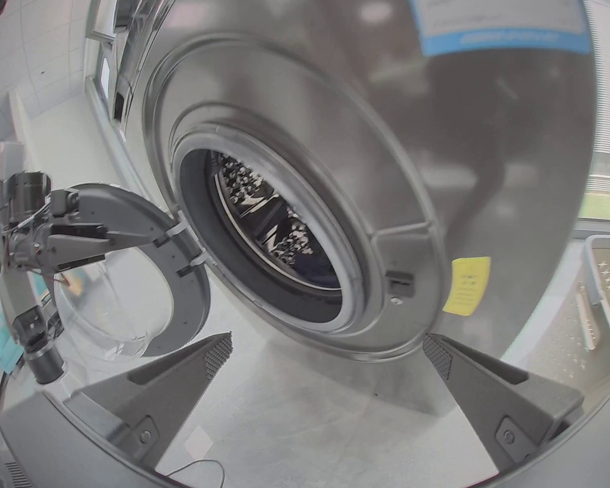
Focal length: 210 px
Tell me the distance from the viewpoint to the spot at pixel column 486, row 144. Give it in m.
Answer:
The spot at pixel column 486, row 144 sits about 0.055 metres away.
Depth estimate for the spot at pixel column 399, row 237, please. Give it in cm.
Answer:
About 11.5 centimetres from the camera.
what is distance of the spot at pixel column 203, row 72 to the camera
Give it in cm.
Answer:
Its depth is about 11.2 centimetres.
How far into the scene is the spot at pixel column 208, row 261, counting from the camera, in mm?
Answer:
Somewhere near 423 millimetres.
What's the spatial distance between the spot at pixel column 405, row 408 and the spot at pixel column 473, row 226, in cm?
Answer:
I get 52.1 centimetres.
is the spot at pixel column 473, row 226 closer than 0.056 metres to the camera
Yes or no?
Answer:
No.
